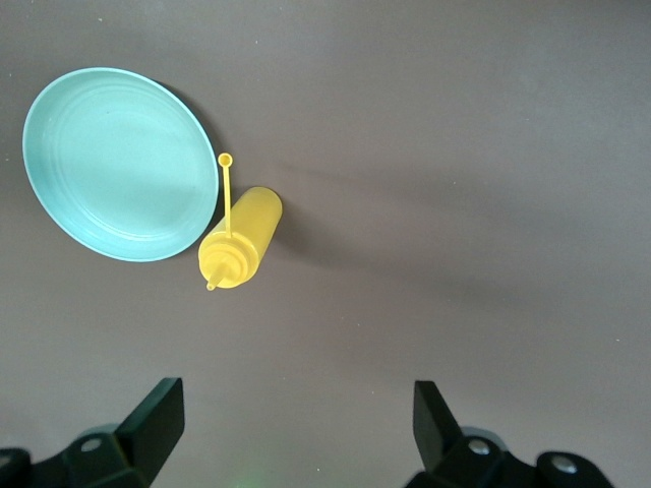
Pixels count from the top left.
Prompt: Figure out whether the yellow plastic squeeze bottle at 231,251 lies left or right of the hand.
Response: Should be left.

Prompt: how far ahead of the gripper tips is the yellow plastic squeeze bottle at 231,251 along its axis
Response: It's 0.140 metres.

